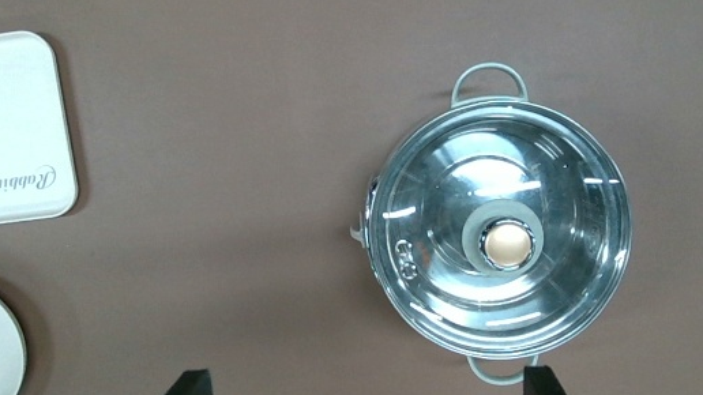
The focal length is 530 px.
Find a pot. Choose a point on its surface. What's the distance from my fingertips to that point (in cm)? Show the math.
Where the fingertips would meet: at (369, 376), depth ~ 16.4 cm
Pot: at (504, 241), depth ~ 42.1 cm
Ahead = object depth - fingertip depth = 42.1 - 16.4 = 25.7 cm
Right of the fingertips ~ 9.1 cm
Down from the fingertips ~ -1.4 cm
Total distance = sqrt(ahead**2 + right**2 + down**2) = sqrt(25.7**2 + 9.1**2 + (-1.4)**2) = 27.3 cm
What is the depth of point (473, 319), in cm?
52.7
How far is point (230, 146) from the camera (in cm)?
62.1
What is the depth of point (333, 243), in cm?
62.7
